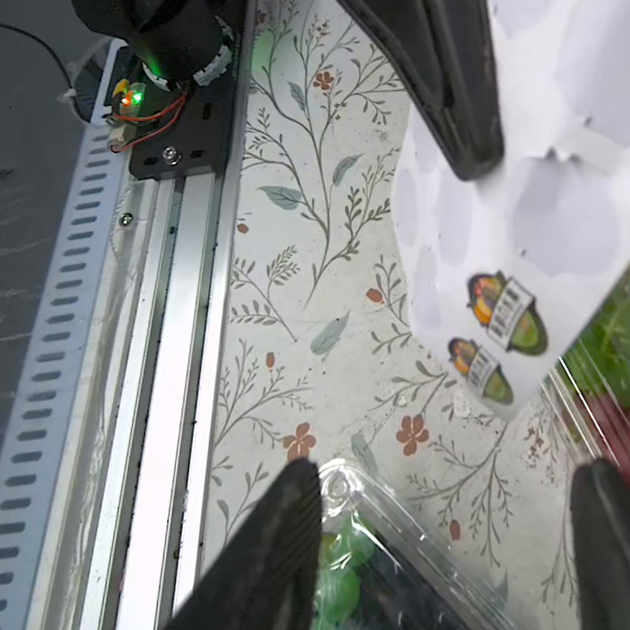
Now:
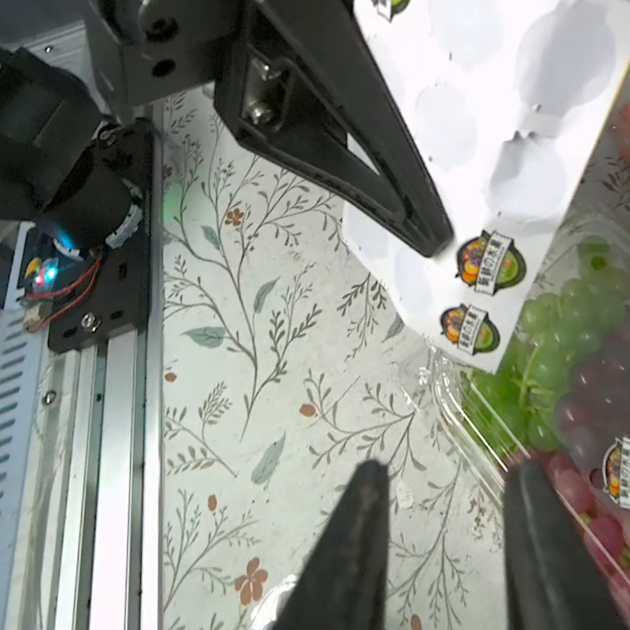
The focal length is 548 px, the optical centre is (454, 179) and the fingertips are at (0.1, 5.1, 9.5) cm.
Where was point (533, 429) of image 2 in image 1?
[615, 379]
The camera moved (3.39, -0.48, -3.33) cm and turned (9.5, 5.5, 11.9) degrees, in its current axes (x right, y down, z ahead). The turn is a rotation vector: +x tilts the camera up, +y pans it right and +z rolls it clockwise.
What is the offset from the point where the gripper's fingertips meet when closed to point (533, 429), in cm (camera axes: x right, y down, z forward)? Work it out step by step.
Match in image 1: (615, 379)
Lens distortion: small
Without the rotation = (615, 379) rotated by (-9.5, -5.5, -11.9) degrees = (618, 446)
Disparity in x = 618 - 533 = 85 px
Pixels from centre = 618 - 454 = 164 px
Depth = (focal length * move right - pixels from centre * move ahead) / disparity = (548 * 3.39 - 164 * (-3.33)) / 85 = (1857.72 - (-546.12)) / 85 = 2403.84 / 85 = 28.3 cm
Right of the camera ≈ 4.1 cm
Down from the camera ≈ 12.1 cm
Offset = (right, down, depth) - fingertips = (4.1, 12.1, 28.3) - (0.1, 5.1, 9.5) = (4.0, 7.0, 18.8) cm
Would the fingertips close on that exact spot? no
